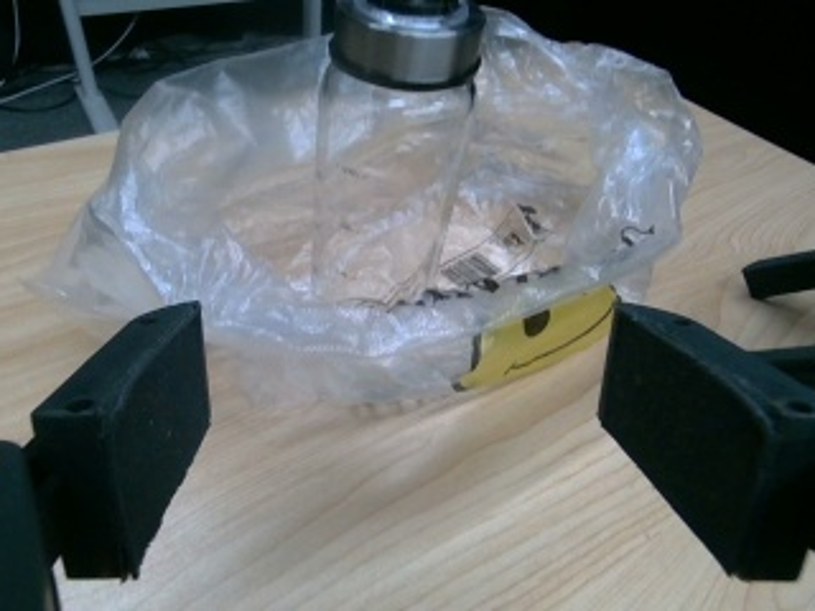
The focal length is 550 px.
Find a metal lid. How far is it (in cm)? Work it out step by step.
Position in the image: (406, 42)
Edges: (332, 44), (480, 44)
Size in pixels = 480 - 332 = 148 px
Actual size ≈ 4.8 cm
Depth = focal length * actual size / size in pixels = 550 * 4.8 / 148 = 17.8 cm
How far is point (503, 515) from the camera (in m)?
0.235
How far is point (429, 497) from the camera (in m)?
0.238
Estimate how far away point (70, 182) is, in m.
0.373
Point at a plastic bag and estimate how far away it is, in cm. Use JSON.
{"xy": [189, 232], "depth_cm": 20.8}
